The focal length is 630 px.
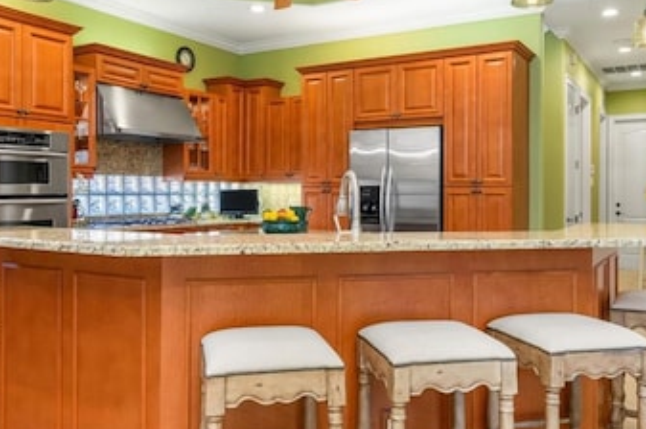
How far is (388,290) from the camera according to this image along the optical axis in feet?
7.98

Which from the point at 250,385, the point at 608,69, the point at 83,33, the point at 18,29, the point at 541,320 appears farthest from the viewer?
the point at 608,69

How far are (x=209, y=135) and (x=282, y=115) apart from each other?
0.85 m

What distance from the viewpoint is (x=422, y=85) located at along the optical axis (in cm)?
570

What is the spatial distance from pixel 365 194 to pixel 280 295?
3609mm

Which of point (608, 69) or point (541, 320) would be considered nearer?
point (541, 320)

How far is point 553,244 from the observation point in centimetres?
236

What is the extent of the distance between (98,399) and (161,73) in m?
4.30

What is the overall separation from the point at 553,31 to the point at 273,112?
312 centimetres

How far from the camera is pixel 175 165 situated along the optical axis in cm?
650

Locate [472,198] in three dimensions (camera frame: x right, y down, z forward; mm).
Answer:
(1304, -148, 5504)

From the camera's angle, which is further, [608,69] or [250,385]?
[608,69]

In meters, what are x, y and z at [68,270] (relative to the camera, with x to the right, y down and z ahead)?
(-0.98, 0.21, 2.45)

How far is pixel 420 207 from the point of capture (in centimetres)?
570

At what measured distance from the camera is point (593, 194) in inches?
370

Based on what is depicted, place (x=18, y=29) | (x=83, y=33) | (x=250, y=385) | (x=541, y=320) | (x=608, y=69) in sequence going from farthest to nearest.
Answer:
(x=608, y=69) → (x=83, y=33) → (x=18, y=29) → (x=541, y=320) → (x=250, y=385)

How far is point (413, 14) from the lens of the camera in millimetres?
6226

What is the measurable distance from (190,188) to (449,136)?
2.97 meters

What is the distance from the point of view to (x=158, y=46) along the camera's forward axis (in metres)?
6.50

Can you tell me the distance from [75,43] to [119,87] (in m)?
0.55

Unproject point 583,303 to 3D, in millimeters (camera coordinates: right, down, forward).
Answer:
(1070, 362, 2610)

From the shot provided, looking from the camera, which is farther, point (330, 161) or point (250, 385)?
point (330, 161)

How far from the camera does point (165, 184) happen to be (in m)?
6.71
